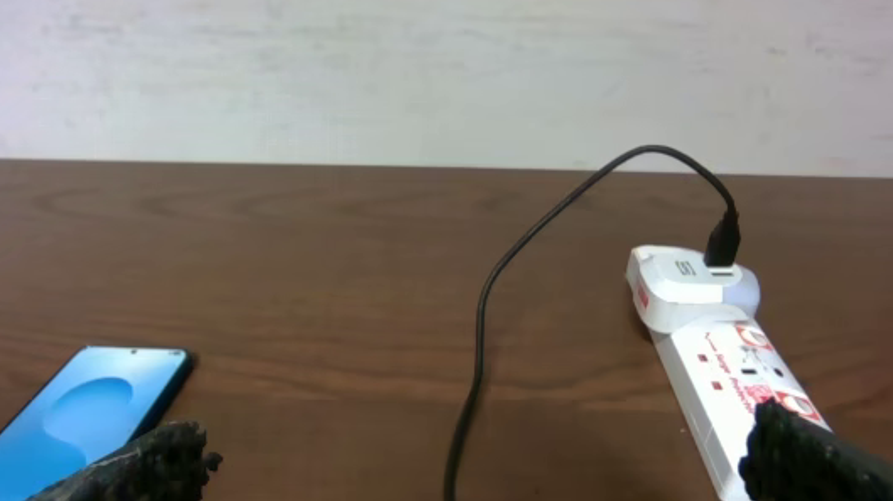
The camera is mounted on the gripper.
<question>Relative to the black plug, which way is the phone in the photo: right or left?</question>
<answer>Left.</answer>
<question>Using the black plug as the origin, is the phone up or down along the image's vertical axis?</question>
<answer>Down.</answer>
